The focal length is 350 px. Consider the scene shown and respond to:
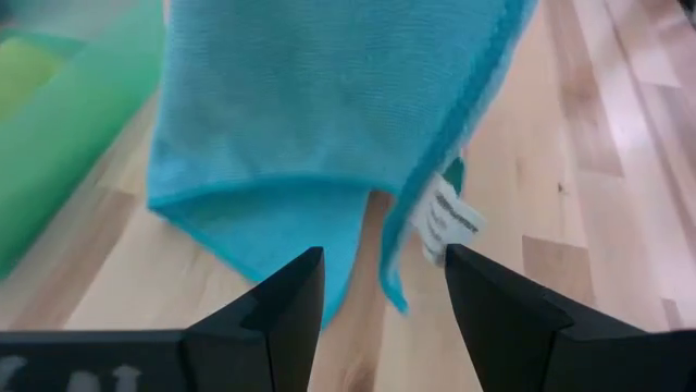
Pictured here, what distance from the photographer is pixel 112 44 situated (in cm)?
24.4

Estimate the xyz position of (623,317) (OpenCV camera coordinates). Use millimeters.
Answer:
(171, 74, 219)

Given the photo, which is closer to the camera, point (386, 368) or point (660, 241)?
point (386, 368)

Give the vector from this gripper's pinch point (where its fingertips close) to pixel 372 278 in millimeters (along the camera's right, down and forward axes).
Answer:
(3, 30, 112)

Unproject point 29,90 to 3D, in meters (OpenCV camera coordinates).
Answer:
(-0.220, -0.074, 0.239)

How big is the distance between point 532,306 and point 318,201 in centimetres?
19.0

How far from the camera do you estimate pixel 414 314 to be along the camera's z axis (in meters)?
0.21

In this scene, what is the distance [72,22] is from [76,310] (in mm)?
300

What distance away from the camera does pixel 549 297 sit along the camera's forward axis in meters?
0.07

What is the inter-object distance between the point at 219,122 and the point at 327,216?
0.09 m

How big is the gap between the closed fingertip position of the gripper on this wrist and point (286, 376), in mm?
51

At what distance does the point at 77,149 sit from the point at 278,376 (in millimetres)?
253

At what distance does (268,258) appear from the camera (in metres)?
0.22

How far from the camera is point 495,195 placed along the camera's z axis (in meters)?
0.26

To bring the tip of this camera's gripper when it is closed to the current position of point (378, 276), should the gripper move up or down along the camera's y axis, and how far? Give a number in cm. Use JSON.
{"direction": "down", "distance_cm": 2.9}

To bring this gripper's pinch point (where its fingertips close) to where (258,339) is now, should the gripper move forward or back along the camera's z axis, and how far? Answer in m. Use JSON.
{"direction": "back", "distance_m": 0.055}

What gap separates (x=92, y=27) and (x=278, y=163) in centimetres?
28.4

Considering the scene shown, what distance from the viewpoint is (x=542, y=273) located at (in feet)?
0.76

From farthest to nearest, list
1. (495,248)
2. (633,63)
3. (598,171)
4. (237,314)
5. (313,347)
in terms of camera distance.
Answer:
1. (633,63)
2. (598,171)
3. (495,248)
4. (313,347)
5. (237,314)

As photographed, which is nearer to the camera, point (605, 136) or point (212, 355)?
point (212, 355)

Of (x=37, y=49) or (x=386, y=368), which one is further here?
(x=37, y=49)

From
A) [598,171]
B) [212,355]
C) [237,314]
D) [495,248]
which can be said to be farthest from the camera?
[598,171]

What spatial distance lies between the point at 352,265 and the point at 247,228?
7.4 centimetres

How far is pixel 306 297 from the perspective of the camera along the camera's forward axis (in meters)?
0.08

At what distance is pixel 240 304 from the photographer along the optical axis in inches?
2.69

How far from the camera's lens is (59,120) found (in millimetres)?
218

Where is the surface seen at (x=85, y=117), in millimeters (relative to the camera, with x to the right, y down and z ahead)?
(-180, -56, 235)
